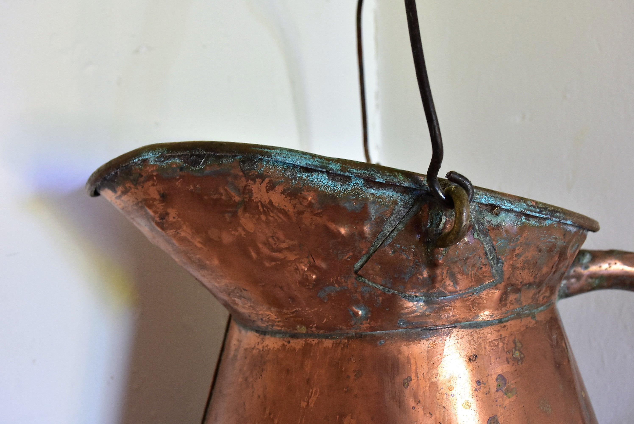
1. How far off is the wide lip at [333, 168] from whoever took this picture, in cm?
26.3
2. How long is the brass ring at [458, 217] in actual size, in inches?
1.2
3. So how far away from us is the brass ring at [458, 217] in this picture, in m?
0.253
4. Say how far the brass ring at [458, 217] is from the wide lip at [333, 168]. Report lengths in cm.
6.9
